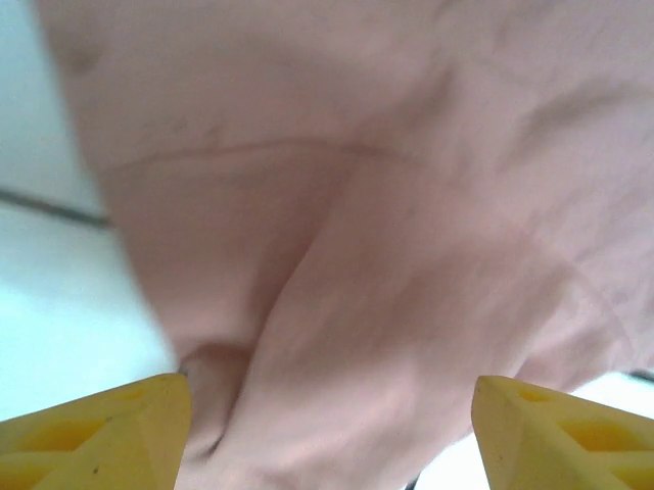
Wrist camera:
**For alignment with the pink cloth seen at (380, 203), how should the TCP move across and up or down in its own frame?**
right 1.8 cm and up 2.2 cm

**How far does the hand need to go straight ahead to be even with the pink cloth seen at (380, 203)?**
6.9 cm

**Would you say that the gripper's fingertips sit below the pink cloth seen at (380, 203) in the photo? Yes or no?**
yes

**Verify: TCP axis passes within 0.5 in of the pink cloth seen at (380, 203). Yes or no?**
no

